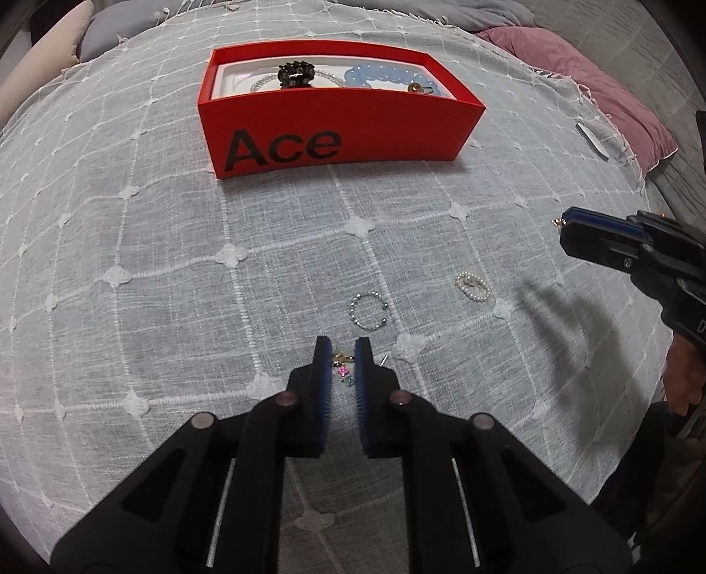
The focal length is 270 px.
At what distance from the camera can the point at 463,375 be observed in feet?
0.409

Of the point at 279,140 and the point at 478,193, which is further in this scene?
the point at 478,193

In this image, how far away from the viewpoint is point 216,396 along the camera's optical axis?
4.14 inches

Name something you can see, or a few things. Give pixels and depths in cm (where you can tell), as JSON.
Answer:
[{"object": "red Ace box", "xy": [335, 133], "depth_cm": 14.4}, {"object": "bedspread", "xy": [133, 265], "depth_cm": 12.2}, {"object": "small pearl ring", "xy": [473, 287]}, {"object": "silver open ring", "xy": [369, 311]}]

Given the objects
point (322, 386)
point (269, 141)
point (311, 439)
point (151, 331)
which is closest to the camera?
point (311, 439)

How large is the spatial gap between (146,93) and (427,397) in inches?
14.85

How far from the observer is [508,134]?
231mm

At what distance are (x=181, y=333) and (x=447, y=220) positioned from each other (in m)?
0.166

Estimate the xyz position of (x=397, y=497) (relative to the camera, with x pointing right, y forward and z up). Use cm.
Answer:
(2.7, 9.6, -10.4)

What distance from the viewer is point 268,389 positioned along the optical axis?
11.1cm

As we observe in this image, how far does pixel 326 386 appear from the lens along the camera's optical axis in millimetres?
89

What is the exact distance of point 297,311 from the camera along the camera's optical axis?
12.8 centimetres

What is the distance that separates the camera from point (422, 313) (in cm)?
13.5

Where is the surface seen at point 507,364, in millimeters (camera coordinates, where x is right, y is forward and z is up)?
(96, 129, -50)

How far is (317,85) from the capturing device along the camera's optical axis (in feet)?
0.493

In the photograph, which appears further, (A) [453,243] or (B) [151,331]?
(A) [453,243]

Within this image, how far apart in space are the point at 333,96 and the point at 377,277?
99 millimetres

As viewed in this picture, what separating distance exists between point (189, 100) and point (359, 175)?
18.3cm
